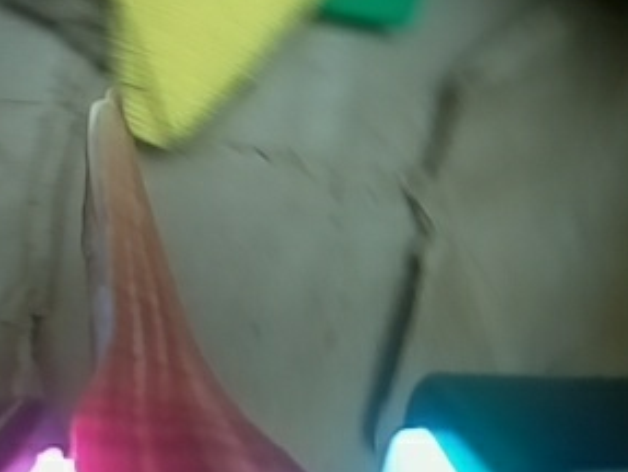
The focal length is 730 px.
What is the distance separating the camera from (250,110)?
0.643 ft

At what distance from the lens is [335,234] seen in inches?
8.33

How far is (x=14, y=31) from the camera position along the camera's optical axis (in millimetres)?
168

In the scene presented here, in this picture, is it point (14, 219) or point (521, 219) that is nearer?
point (14, 219)

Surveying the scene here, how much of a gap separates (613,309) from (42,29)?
0.18 m

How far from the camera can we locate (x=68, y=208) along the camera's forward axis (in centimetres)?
18.1

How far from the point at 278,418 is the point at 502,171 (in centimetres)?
9.9

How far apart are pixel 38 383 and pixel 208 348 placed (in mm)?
48

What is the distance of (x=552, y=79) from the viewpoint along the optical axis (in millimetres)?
222

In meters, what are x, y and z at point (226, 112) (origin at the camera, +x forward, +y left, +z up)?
(0.194, 0.023, 0.033)

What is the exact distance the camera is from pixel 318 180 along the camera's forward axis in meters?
0.21

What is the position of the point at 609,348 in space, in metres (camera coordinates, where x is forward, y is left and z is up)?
(0.236, -0.091, -0.035)

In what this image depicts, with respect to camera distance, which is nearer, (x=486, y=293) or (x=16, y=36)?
(x=16, y=36)

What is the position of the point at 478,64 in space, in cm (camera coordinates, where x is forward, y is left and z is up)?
(21.4, -4.8, 5.0)

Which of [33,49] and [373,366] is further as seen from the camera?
[373,366]

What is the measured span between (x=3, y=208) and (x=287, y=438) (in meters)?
0.11

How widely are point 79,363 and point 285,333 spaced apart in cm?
5.9

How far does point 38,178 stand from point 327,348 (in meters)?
0.10

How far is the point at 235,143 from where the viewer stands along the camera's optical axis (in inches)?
7.74

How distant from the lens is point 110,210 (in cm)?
18.5

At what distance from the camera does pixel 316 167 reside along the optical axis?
0.674 feet
